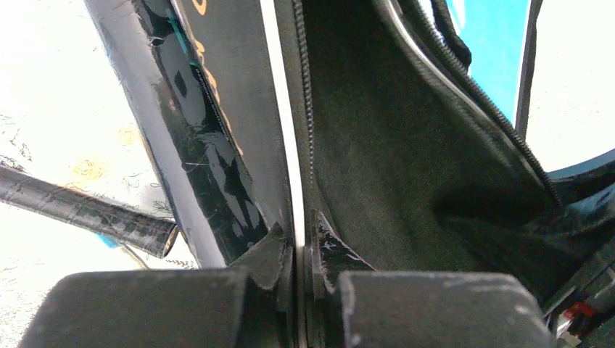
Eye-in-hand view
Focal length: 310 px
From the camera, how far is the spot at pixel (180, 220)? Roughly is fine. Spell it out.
twenty-four centimetres
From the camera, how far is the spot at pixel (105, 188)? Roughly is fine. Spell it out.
twenty-seven centimetres
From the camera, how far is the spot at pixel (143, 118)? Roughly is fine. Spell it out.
twenty-four centimetres
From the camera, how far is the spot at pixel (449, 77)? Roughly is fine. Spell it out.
fourteen centimetres
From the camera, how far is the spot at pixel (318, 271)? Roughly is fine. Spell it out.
eight centimetres
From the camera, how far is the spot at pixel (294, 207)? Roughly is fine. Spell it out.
ten centimetres
